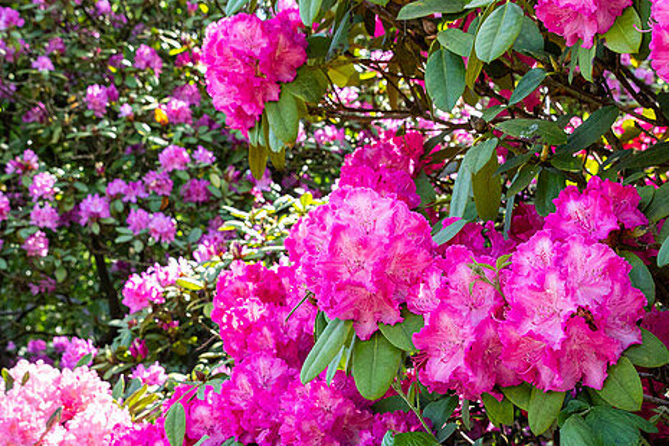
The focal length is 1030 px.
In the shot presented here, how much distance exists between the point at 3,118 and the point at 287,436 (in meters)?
3.31

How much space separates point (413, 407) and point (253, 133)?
0.56 m

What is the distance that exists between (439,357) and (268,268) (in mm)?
860

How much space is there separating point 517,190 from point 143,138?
2863 millimetres

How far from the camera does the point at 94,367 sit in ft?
9.28

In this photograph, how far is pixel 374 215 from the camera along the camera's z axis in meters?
1.32

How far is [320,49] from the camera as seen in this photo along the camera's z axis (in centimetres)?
166

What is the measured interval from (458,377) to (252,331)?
597mm

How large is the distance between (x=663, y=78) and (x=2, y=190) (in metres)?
3.23

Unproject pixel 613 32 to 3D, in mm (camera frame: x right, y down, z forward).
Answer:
(334, -227, 1329)

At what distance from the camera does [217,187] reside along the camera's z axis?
404 cm

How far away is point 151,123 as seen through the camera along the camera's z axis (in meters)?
4.23

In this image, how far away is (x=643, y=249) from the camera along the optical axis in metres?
1.46

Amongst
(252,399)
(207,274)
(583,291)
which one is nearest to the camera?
(583,291)

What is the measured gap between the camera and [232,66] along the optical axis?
5.22 feet

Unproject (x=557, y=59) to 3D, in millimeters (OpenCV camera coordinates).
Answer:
(313, -228, 1548)

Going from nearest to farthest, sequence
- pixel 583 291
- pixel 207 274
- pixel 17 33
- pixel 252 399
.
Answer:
1. pixel 583 291
2. pixel 252 399
3. pixel 207 274
4. pixel 17 33

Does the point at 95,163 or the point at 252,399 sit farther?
the point at 95,163

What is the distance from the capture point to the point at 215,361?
2.79 m

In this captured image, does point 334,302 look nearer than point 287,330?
Yes

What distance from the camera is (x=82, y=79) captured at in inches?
174

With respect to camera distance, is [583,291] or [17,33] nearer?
[583,291]

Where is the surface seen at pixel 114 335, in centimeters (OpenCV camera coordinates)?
(-92, 47, 419)
